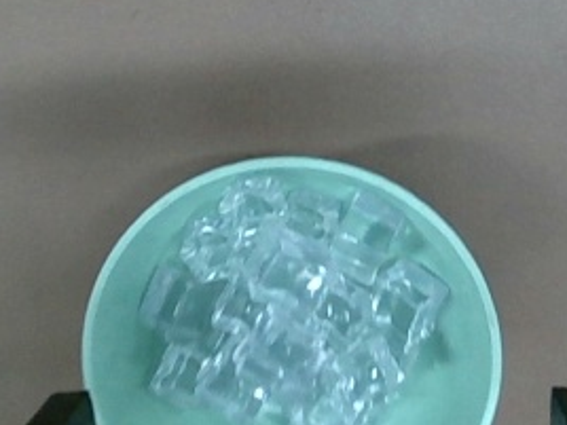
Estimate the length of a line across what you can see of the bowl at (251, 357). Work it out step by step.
Physical span ~ 13.5 cm
Edges: (83, 357), (500, 357)
Span in the image = 500 - 83 = 417 px
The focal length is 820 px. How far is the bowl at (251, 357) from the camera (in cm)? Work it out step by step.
Depth = focal length * physical span / span in the image = 820 * 13.5 / 417 = 26.5 cm
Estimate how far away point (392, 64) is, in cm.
30.4
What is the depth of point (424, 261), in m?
0.288
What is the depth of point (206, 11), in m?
0.302
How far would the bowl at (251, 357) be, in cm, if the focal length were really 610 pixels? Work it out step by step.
Depth = focal length * physical span / span in the image = 610 * 13.5 / 417 = 19.7 cm
